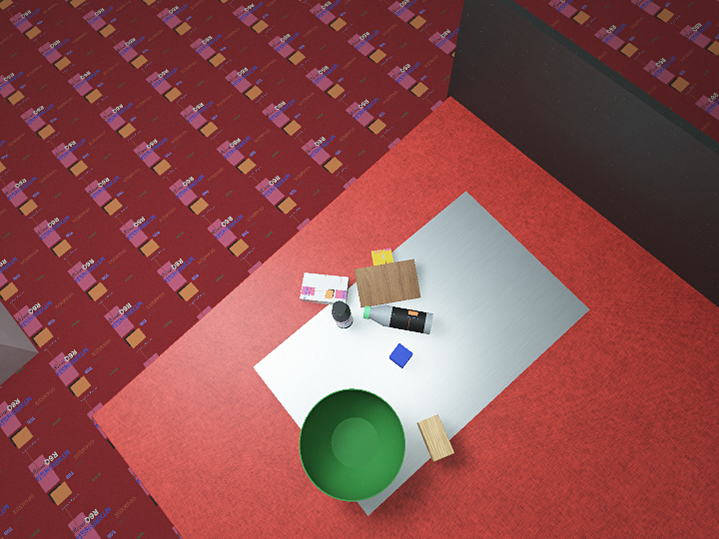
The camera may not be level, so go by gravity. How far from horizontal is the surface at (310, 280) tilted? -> 0 degrees
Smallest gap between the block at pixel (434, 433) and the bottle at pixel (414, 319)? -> 17.6 centimeters
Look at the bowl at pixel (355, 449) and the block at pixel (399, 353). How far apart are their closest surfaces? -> 9.2 centimeters
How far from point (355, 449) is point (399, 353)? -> 23.0 centimeters
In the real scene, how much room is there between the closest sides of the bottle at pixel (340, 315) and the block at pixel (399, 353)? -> 11.7 centimeters
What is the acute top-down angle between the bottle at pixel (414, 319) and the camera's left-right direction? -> 11 degrees
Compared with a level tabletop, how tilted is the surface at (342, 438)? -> 0 degrees
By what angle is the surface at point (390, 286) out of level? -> 16 degrees
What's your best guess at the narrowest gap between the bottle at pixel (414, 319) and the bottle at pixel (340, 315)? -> 2.5 centimeters
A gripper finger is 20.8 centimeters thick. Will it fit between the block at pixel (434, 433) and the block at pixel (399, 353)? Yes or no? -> no
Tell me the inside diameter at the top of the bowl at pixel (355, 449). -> 21.0 centimeters
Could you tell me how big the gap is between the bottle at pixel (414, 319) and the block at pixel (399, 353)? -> 3.3 centimeters
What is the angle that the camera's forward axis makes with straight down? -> 18 degrees
